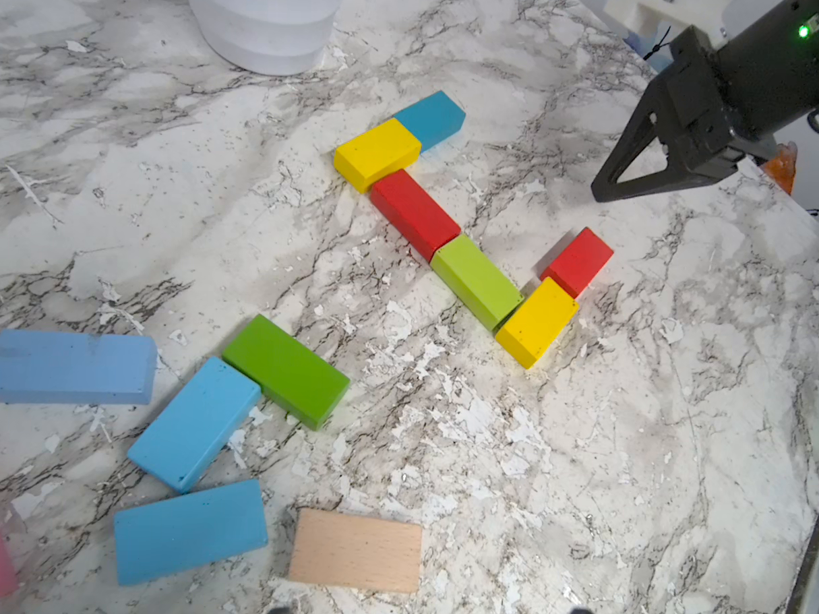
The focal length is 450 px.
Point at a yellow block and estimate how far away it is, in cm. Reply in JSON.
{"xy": [381, 151], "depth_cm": 32.0}
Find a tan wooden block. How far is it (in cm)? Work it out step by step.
Location: (349, 550)
Edges: (294, 543), (420, 562)
Span in pixels = √((420 - 294)² + (562 - 543)²) = 127 px
True span ≈ 5.9 cm
Distance = focal length · true span / span in pixels = 450 · 5.9 / 127 = 20.9 cm
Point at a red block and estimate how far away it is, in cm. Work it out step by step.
Location: (399, 197)
Edges: (383, 179), (443, 244)
Span in pixels = √((443 - 383)² + (244 - 179)²) = 88 px
True span ≈ 6.1 cm
Distance = focal length · true span / span in pixels = 450 · 6.1 / 88 = 31.2 cm
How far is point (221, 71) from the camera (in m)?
0.325
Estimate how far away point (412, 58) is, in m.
0.398
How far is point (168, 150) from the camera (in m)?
0.285
